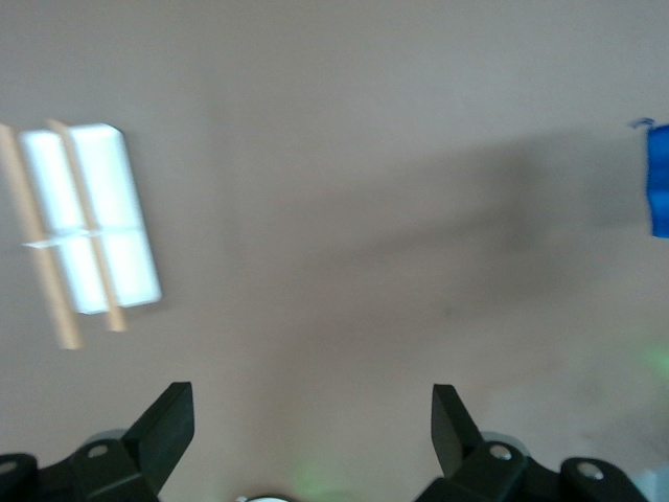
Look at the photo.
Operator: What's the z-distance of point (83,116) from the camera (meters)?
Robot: About 0.519 m from the camera.
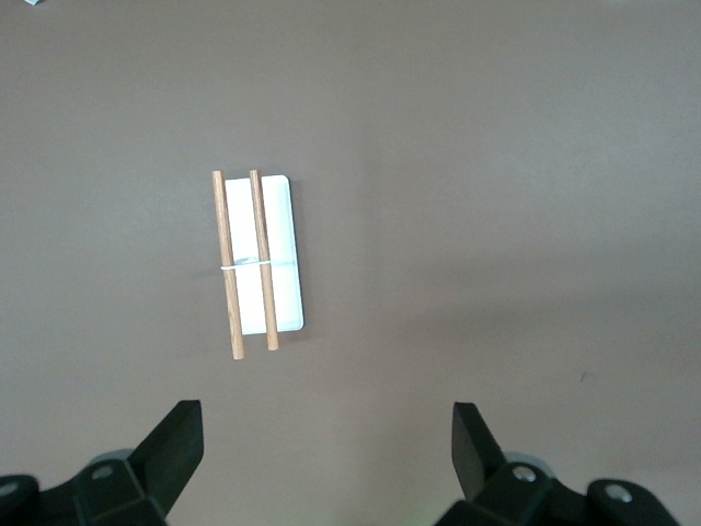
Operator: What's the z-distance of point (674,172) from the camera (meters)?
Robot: About 0.663 m from the camera.
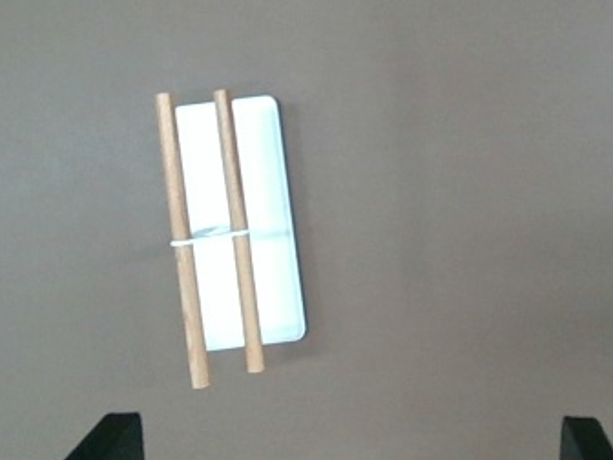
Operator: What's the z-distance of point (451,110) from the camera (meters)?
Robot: About 0.681 m from the camera.
